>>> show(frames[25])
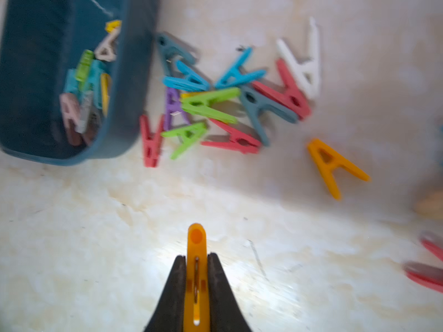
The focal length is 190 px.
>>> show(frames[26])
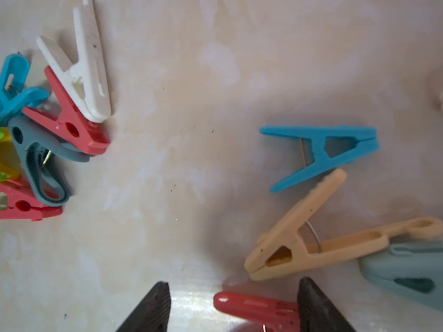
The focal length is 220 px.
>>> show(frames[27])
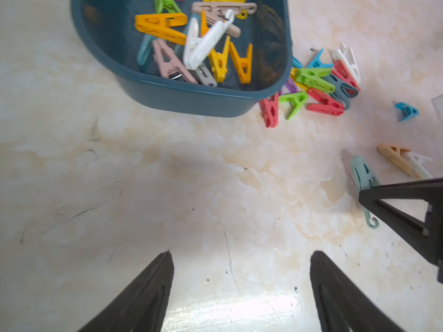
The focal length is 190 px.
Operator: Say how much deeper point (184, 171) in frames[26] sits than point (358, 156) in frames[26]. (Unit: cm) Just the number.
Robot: 3
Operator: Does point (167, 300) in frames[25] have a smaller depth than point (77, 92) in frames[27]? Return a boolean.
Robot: True
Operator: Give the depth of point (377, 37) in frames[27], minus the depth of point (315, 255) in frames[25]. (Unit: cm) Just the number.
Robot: 14
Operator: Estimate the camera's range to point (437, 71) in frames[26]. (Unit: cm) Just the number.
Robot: 9
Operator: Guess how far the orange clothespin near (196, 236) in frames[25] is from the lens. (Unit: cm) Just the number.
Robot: 10
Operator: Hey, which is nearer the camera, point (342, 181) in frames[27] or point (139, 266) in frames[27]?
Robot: point (139, 266) in frames[27]
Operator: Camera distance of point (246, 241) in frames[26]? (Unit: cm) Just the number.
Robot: 11
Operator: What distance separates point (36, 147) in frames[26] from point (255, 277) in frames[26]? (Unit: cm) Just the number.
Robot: 14
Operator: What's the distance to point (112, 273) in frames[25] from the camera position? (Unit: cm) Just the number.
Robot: 21
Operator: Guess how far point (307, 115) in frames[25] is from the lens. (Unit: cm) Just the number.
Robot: 17
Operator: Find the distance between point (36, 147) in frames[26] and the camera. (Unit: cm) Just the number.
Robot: 14
